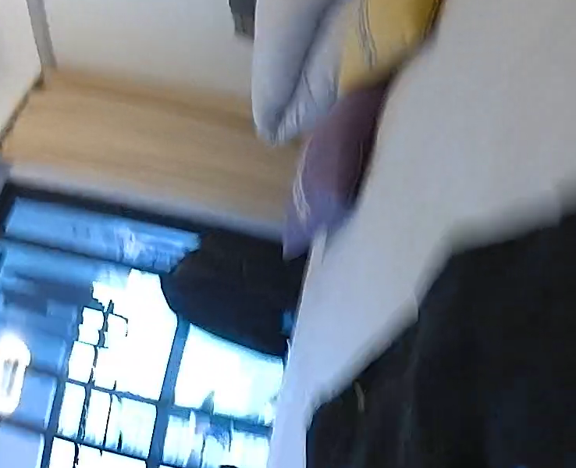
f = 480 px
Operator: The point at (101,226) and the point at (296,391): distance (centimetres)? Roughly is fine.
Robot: distance from the point at (101,226) to the point at (296,391) is roughly 224 centimetres
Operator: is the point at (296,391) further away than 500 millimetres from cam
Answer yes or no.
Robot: Yes
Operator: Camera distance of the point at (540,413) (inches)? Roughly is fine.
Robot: The depth of the point at (540,413) is 7 inches.
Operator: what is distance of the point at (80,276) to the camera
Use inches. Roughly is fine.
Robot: Relative to the camera, the point at (80,276) sits at a depth of 115 inches.
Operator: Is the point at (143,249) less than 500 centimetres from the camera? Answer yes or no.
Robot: Yes
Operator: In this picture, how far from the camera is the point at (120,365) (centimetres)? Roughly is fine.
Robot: The distance between the lens and the point at (120,365) is 278 centimetres.
